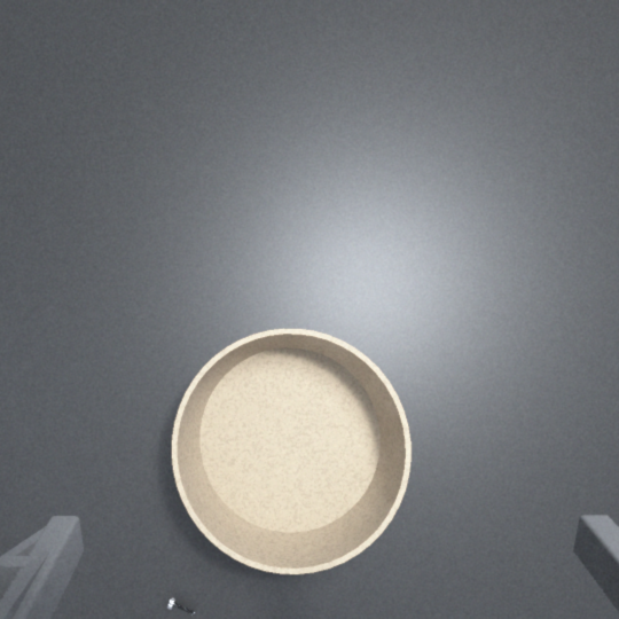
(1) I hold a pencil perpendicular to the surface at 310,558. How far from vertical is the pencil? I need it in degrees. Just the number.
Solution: 89
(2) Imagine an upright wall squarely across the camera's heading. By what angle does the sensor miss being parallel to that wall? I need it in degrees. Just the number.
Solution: 82
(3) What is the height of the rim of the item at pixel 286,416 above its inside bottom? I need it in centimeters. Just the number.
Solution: 5
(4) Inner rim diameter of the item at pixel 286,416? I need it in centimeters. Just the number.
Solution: 14
